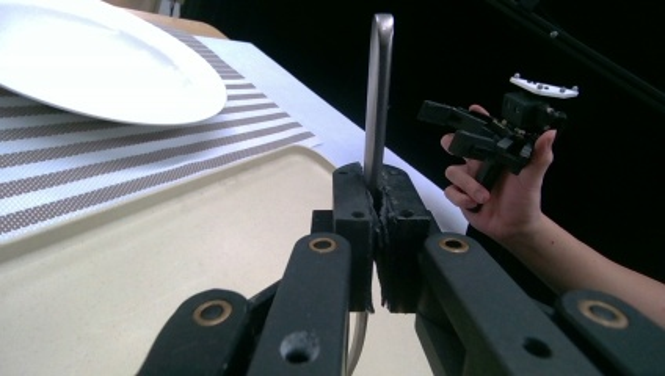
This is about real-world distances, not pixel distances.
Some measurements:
The spot at (x=312, y=55) lies at a distance from the spot at (x=228, y=243) of about 101.3 cm.
The spot at (x=483, y=263) appears at a camera distance of 6.7 cm.
Comparing how far the spot at (x=35, y=49) and the spot at (x=27, y=356) are from the camera, the farther is the spot at (x=35, y=49).
When the spot at (x=234, y=274) and the spot at (x=312, y=55) are compared by camera distance, the farther is the spot at (x=312, y=55).
In this image, the depth of the spot at (x=615, y=289) is roughly 38.5 cm.
The distance between the lens and the spot at (x=228, y=243) is 24.1 cm.
The vector from the spot at (x=483, y=263) to the spot at (x=35, y=49) has a length of 37.1 cm.
